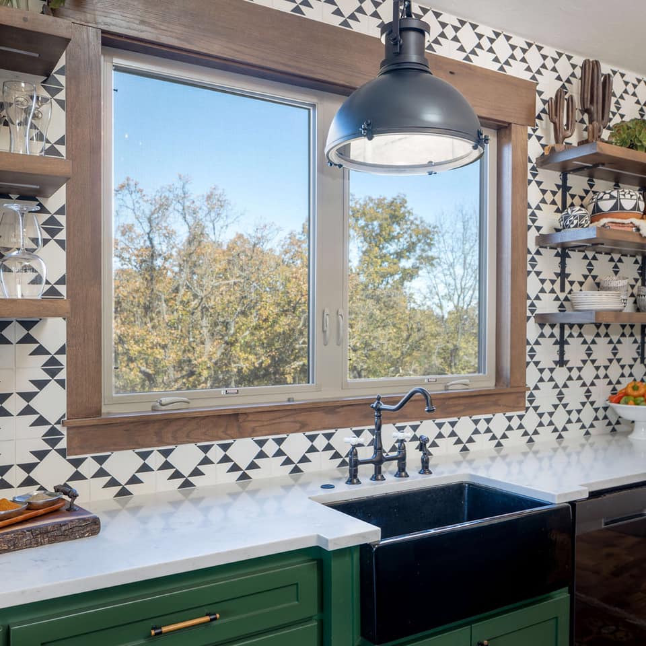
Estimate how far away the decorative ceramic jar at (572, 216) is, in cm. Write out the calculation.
Opposite edges: (559, 218), (590, 218)
True size ≈ 13.8 cm
Size in the image = 590 - 559 = 31 px
Focal length ≈ 630 px
Distance from the camera = focal length × true size / size in the image = 630 × 13.8 / 31 = 280.5 cm
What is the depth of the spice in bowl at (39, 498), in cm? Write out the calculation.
Opposite edges: (27, 499), (52, 498)
True size ≈ 6.2 cm
Size in the image = √((52 - 27)² + (499 - 498)²) = 25 px
Distance from the camera = focal length × true size / size in the image = 630 × 6.2 / 25 = 156.2 cm
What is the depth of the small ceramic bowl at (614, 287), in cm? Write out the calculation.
Opposite edges: (624, 278), (624, 308)
True size ≈ 14.2 cm
Size in the image = 308 - 278 = 30 px
Distance from the camera = focal length × true size / size in the image = 630 × 14.2 / 30 = 298.2 cm
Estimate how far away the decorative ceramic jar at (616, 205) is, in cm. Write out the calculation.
Opposite edges: (586, 207), (645, 202)
True size ≈ 26.8 cm
Size in the image = √((645 - 586)² + (207 - 202)²) = 59 px
Distance from the camera = focal length × true size / size in the image = 630 × 26.8 / 59 = 286.2 cm
